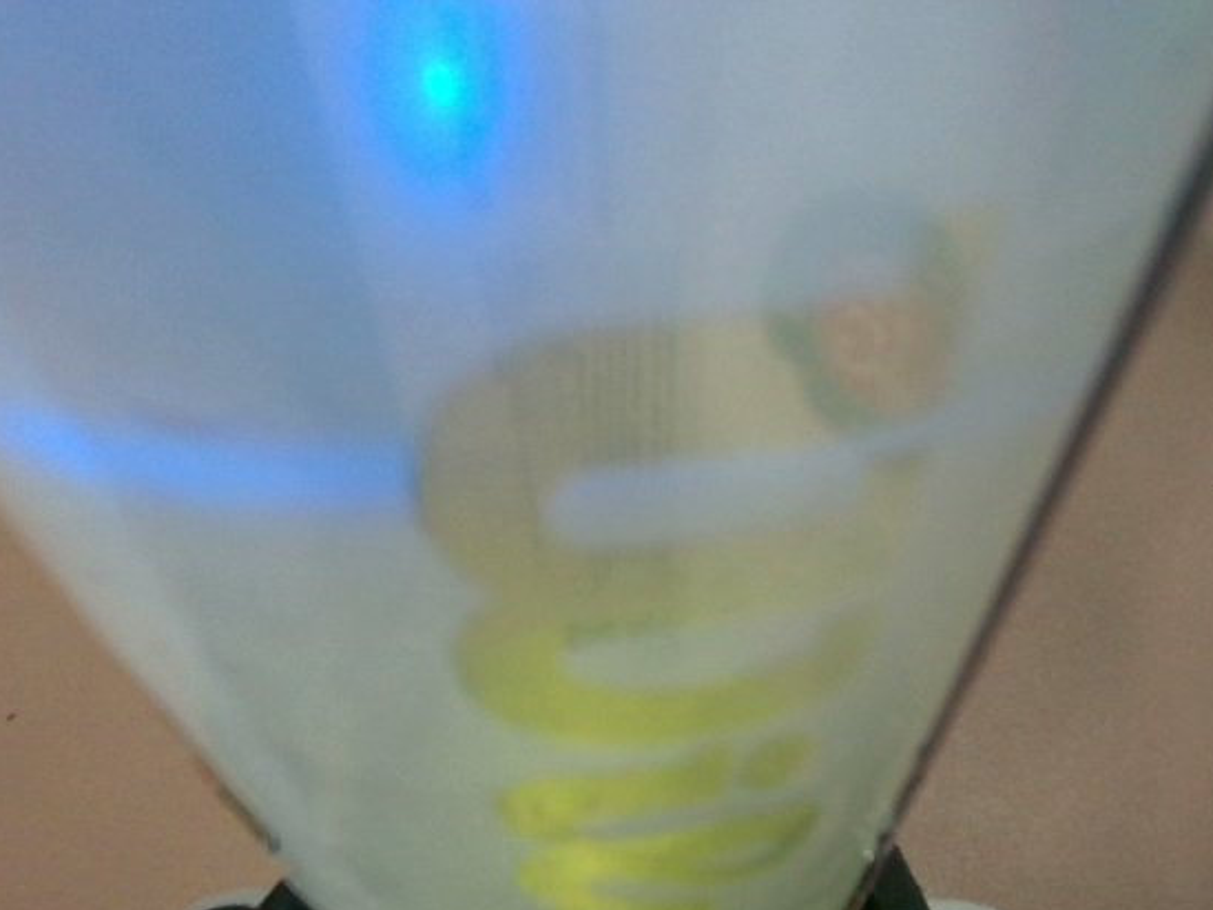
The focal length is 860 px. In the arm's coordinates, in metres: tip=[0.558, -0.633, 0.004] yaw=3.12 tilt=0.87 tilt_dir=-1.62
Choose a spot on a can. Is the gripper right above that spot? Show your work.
Can: at (685, 556)
Going straight down, the gripper lands at: (615, 865)
Error right in the image ≈ 0.009 m
Error up in the image ≈ -0.019 m (measured in the arm's xy plane; from this camera angle, the point appears above the landing spot)
Image right, in the arm's axes = (cos(yaw), sin(yaw)) = (cos(3.12), sin(3.12)) = (-1.000, 0.022)
Image up, in the arm's axes = (-sin(yaw), cos(yaw)) = (-0.022, -1.000)
Move = error right · image right + error up · image up = 0.009 · (-1.000, 0.022) + (-0.019) · (-0.022, -1.000) = (-0.009, 0.019) m
Goal = tip + move = (0.558, -0.633) + (-0.009, 0.019) = (0.549, -0.614) m
Length of the move = √((-0.009)² + 0.019²) = 0.021 m
Lined up (within 0.02 m)? 0.021 ≥ 0.02, so no
